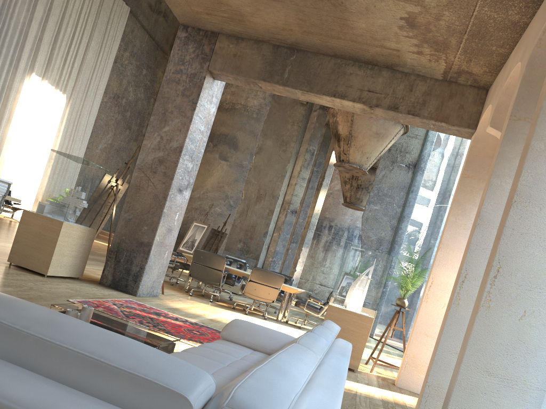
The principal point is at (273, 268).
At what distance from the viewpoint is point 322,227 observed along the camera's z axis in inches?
771

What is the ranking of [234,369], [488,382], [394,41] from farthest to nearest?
[394,41]
[488,382]
[234,369]

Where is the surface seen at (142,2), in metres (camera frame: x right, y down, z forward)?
(-5.15, -10.50, 18.52)

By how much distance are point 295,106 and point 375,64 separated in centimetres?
768

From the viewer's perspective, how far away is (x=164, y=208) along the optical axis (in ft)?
21.4

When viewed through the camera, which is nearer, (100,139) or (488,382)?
(488,382)

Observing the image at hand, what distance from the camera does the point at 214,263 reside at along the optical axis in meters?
8.53

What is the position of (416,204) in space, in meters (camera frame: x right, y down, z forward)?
(13.44, -5.95, 43.82)

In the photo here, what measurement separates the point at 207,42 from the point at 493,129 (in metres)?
3.99

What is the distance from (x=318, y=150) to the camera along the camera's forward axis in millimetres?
14223

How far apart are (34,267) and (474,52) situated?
570 cm

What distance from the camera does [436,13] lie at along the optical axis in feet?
15.2

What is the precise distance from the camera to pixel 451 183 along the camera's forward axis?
25.9 m

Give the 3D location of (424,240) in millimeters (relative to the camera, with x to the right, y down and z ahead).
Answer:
(14444, -2606, 44617)

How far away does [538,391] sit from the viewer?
291 centimetres

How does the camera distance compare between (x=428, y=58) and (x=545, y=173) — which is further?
(x=428, y=58)

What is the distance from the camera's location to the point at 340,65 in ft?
20.2

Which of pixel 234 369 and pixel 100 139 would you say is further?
pixel 100 139

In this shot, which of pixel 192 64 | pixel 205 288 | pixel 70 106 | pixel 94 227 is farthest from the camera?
pixel 94 227

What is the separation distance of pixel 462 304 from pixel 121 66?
1835 centimetres

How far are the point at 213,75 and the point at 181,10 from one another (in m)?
0.90

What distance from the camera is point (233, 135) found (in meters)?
20.5

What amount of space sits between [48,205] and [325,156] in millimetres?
16500
